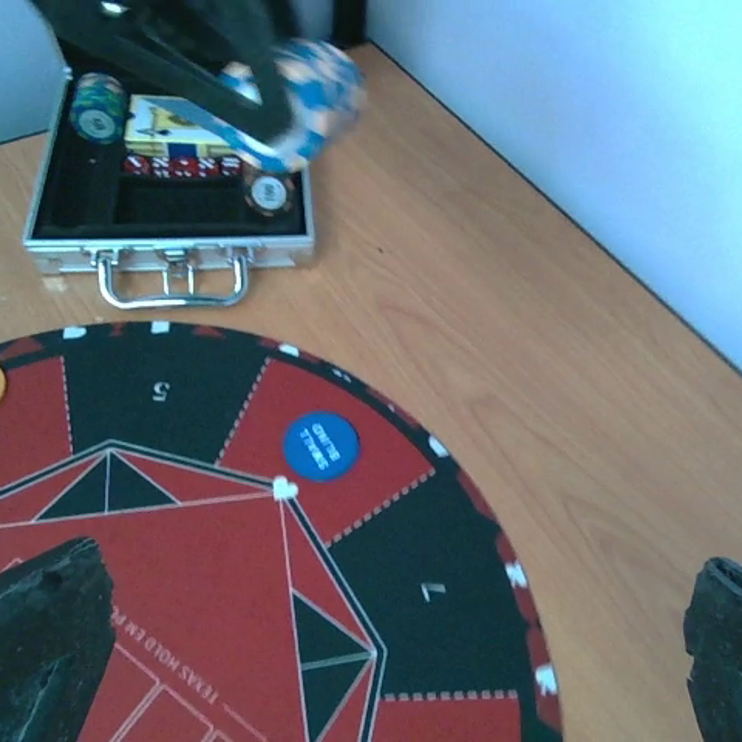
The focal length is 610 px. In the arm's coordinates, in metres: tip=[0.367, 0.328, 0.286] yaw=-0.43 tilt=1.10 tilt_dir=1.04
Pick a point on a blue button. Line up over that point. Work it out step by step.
Blue button: pixel (320, 441)
Where the gripper would land: (317, 724)
Error right in the image ≈ -0.010 m
Error up in the image ≈ 0.161 m
Image right, in the arm's axes = (cos(yaw), sin(yaw)) = (cos(-0.43), sin(-0.43)) = (0.909, -0.417)
Image up, in the arm's axes = (-sin(yaw), cos(yaw)) = (0.417, 0.909)
Move = error right × image right + error up × image up = -0.010 × (0.909, -0.417) + 0.161 × (0.417, 0.909) = (0.058, 0.151) m
New position = tip + move = (0.367, 0.328) + (0.058, 0.151) = (0.425, 0.479) m
Distance to move = √(0.058² + 0.151²) = 0.162 m
Lined up already (within 0.02 m)? 0.162 ≥ 0.02, so no
